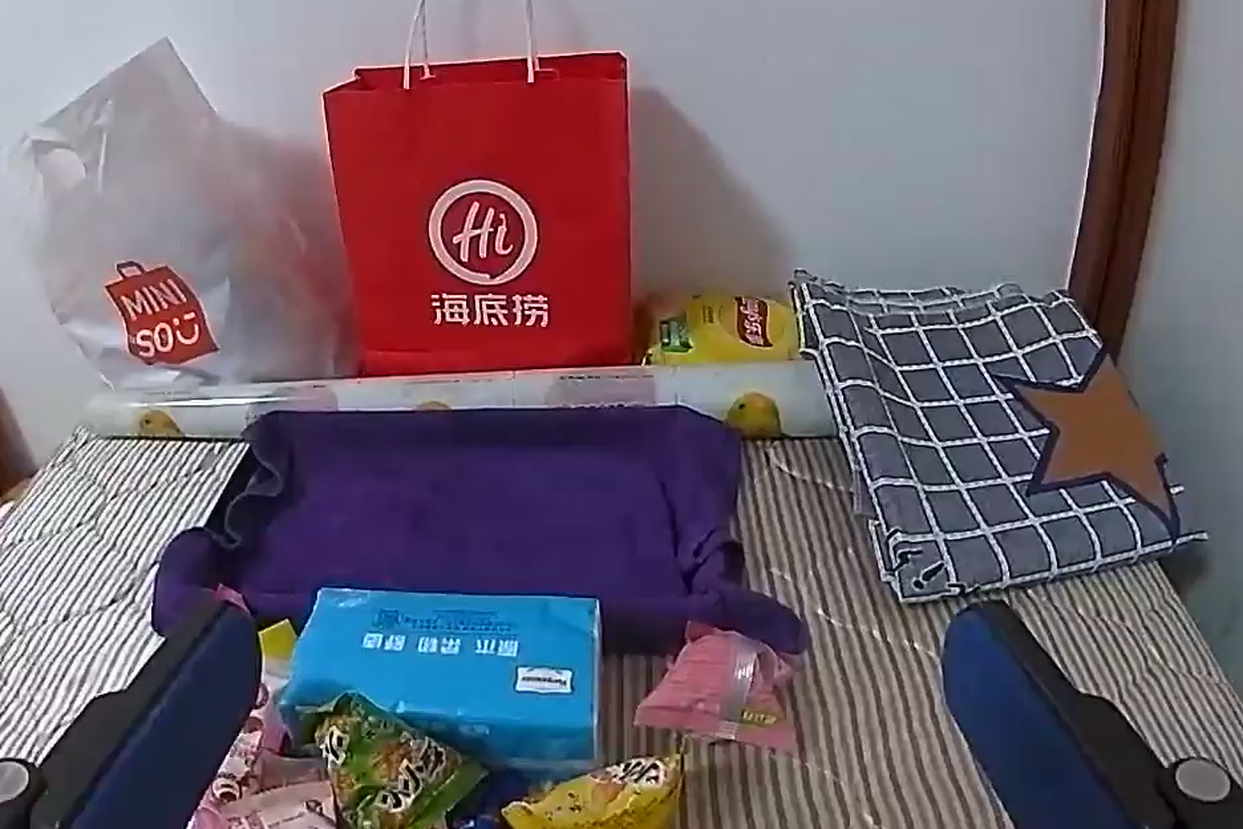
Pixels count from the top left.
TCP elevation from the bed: 26.8 cm
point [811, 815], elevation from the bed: 0.0 cm
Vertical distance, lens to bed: 36.4 cm
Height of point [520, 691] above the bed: 5.9 cm
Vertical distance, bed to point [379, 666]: 6.1 cm
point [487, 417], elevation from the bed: 3.5 cm
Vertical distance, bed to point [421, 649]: 6.1 cm
